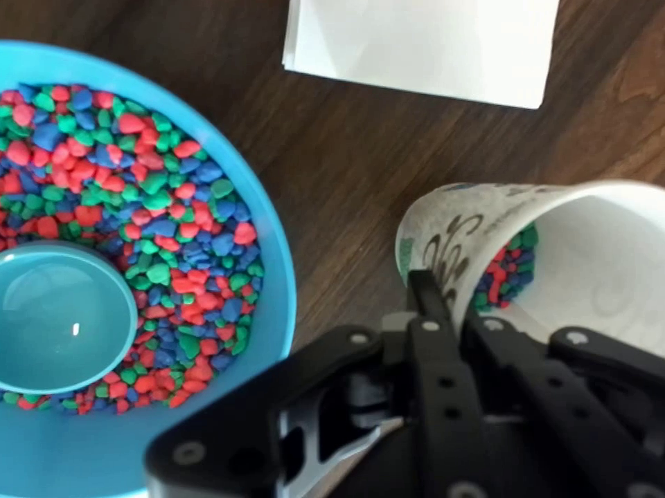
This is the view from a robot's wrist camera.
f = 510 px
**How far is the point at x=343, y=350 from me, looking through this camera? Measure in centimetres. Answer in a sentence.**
The depth of the point at x=343, y=350 is 11 cm.

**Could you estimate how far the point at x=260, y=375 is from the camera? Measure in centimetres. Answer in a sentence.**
The camera is separated from the point at x=260, y=375 by 11 cm.

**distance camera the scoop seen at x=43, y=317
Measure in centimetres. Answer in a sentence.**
The estimated depth of the scoop seen at x=43, y=317 from the camera is 21 cm.

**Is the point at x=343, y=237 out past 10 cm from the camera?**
Yep.

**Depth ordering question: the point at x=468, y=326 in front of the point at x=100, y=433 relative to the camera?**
Yep.

